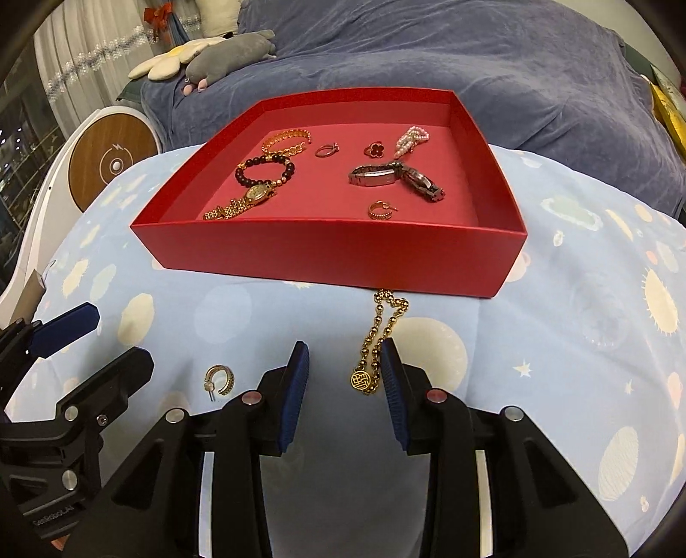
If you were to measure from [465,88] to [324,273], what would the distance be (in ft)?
2.229

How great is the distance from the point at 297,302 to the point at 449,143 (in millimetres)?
226

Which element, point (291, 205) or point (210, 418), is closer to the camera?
point (210, 418)

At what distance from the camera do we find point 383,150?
233 mm

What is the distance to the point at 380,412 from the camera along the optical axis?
110 mm

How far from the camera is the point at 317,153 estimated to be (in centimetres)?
24.8

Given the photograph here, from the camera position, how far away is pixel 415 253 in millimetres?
116

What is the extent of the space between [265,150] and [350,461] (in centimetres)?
29.4

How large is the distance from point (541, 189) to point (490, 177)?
9.9 cm

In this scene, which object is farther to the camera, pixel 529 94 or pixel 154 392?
pixel 529 94

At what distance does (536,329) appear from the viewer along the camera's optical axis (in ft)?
0.385

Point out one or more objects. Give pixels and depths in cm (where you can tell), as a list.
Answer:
- hoop earring (221,380)
- red box (326,258): 13.2 cm
- steel watch (395,176): 19.9 cm
- gold watch (245,202): 20.8 cm
- pendant (380,339)

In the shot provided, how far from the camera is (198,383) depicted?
12.6 cm

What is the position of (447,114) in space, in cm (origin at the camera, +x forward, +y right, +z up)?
(24.7, 12.1, 19.2)

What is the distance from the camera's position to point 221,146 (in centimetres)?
22.9

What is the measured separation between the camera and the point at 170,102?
2.485 ft

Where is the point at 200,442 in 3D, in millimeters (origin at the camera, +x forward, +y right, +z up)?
(63, -45, -52)

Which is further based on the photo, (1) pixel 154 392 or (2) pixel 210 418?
(1) pixel 154 392
